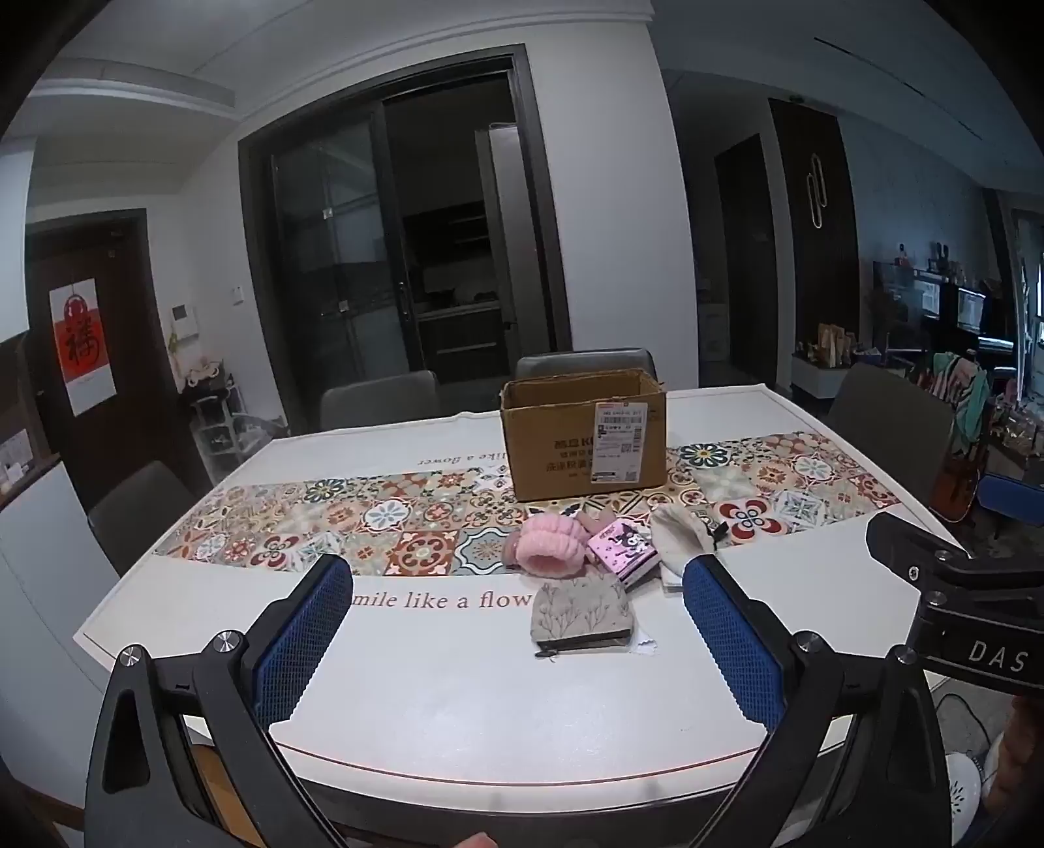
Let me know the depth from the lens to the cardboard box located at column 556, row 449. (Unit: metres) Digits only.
0.562
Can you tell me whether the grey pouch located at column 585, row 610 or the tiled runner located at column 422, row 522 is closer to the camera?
grey pouch
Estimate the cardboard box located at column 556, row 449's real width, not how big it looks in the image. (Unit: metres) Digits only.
0.229
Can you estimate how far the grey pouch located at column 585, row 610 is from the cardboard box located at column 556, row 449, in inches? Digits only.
9.7
